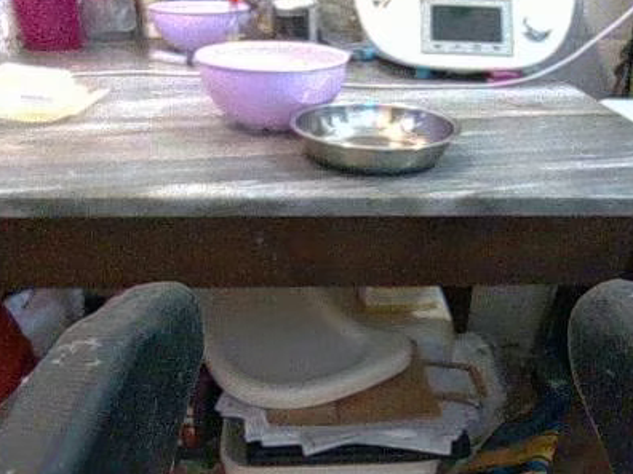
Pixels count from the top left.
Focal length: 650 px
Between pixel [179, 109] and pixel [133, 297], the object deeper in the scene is pixel [179, 109].
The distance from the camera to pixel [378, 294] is 107.6 centimetres.
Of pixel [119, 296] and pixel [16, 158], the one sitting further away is pixel [16, 158].
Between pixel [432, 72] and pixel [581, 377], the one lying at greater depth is pixel [432, 72].
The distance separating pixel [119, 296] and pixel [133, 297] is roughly 0.3 centimetres.
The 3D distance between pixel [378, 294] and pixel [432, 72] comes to 38.9 centimetres.
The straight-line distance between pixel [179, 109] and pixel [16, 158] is 18.6 centimetres.
